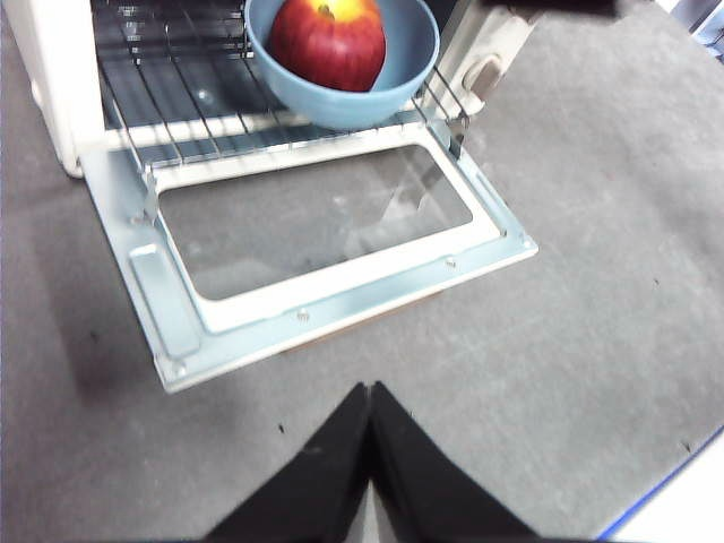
Is it the case that the spot at pixel (338, 421) is closer to the camera than the spot at pixel (501, 84)?
Yes.
If you measured straight from the spot at pixel (223, 129) to the spot at pixel (338, 421) with a ruler, what would you get (millimeters)? Just the number.
311
What depth would a depth sensor at the camera report for the spot at pixel (66, 165) (millimeters)? Just the number.
322
i need the depth for the spot at pixel (244, 319)
(Unit: millimeters) Just the number.
303
